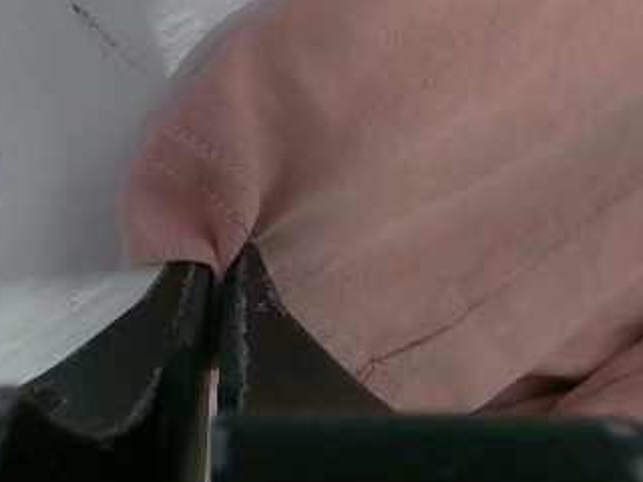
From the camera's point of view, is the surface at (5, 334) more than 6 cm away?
yes

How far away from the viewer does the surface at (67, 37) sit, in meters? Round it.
0.12 m

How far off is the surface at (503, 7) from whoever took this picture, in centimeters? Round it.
14 cm

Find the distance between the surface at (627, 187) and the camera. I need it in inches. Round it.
7 in

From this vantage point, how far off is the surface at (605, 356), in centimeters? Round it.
21 cm

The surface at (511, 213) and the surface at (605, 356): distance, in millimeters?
62 mm

